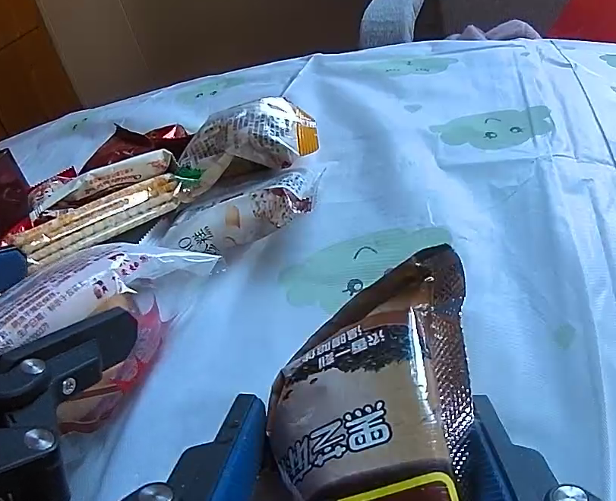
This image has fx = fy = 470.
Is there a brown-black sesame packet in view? Yes.
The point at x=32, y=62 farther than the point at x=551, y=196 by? Approx. 52.3 inches.
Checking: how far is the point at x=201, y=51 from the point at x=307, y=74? Approx. 49.7 inches.
